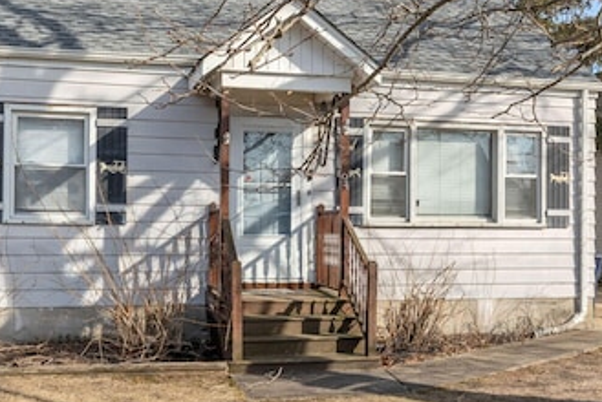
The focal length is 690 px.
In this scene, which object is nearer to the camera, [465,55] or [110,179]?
[110,179]

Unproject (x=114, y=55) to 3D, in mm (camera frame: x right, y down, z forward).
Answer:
(-2077, -1614, 7647)

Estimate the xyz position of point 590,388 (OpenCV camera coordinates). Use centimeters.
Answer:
(251, 163, 600)

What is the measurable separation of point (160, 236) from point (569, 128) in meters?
5.49

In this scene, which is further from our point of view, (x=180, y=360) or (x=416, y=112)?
(x=416, y=112)

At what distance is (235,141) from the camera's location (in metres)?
8.22

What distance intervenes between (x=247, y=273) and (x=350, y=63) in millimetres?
2725

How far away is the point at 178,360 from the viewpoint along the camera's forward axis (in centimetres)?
707

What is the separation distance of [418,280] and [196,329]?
2.75 m

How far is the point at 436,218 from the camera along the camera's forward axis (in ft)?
28.4

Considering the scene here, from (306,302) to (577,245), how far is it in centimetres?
405

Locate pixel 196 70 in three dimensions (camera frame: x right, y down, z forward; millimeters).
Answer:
(-1118, -1395, 7368)

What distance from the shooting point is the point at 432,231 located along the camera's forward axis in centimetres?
859

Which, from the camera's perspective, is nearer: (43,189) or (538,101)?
(43,189)

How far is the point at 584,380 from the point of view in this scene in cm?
630

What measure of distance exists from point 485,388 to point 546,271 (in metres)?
3.43

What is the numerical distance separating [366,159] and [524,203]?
225 centimetres

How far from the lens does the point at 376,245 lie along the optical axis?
8408 mm

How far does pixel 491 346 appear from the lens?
810 centimetres

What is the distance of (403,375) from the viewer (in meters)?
6.52

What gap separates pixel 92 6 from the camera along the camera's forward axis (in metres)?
8.53
